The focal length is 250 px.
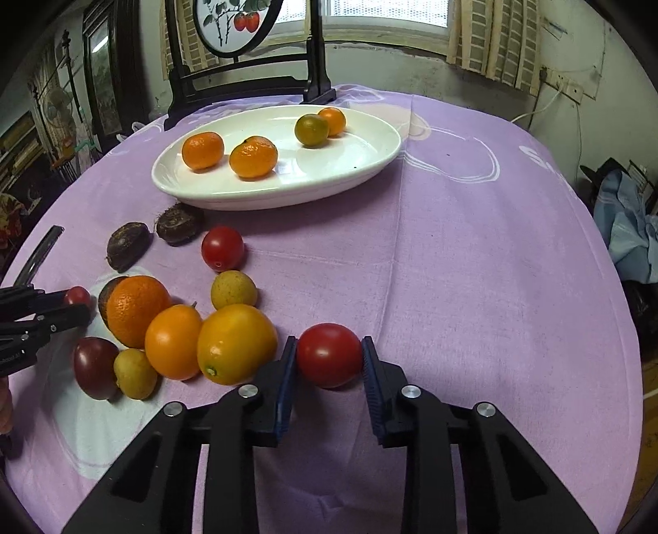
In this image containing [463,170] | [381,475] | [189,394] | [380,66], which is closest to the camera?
[381,475]

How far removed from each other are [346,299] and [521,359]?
0.114 meters

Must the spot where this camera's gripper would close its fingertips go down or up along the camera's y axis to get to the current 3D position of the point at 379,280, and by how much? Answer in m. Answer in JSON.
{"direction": "up", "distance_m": 0.036}

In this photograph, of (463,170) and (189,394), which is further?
(463,170)

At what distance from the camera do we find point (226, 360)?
0.310 ft

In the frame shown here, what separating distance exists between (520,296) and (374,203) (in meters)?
0.133

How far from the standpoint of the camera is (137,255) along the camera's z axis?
0.565 ft

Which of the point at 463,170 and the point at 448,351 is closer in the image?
the point at 448,351

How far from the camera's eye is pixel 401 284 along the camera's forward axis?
5.89 inches

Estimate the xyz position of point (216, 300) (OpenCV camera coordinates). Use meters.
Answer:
(-0.061, 0.011, 0.126)

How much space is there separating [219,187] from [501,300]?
0.241 meters

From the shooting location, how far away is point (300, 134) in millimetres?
240

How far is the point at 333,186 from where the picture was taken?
0.160m

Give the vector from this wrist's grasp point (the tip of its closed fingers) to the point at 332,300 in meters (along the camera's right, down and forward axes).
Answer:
(0.000, -0.025, 0.017)

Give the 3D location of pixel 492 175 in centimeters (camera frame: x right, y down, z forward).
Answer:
(17.9, -11.6, 22.2)

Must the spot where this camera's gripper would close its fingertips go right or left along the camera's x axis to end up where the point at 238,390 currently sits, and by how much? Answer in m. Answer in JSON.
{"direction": "left", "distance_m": 0.033}

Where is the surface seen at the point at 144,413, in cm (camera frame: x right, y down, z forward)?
(-10.7, 7.7, 10.1)

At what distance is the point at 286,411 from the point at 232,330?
0.042m

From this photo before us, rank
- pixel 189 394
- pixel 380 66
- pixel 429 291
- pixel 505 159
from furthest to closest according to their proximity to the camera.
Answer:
pixel 380 66 → pixel 505 159 → pixel 429 291 → pixel 189 394

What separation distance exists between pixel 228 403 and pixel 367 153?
250mm

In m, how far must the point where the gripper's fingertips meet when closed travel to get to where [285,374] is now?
0.042

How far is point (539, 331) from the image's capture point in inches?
4.76

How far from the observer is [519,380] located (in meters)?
0.105

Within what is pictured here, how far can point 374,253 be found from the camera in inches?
6.52

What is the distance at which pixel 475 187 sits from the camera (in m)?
0.207

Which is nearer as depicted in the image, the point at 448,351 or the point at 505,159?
the point at 448,351

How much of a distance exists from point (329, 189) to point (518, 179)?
0.784 feet
